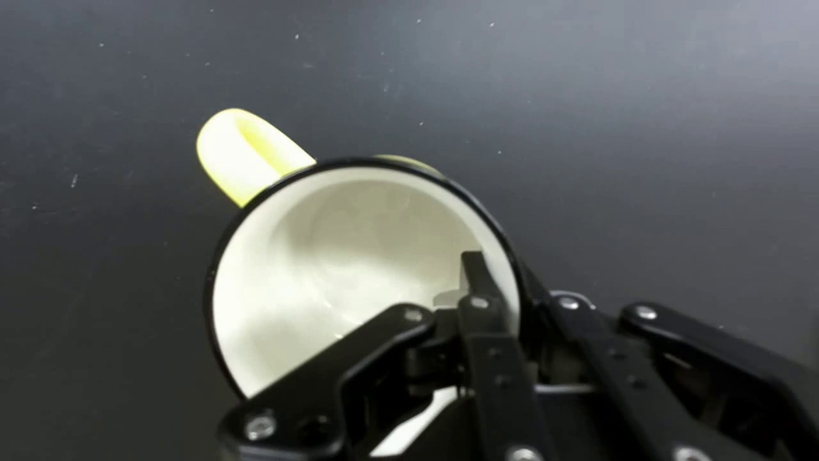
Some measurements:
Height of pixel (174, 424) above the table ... 0.000m
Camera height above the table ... 0.280m
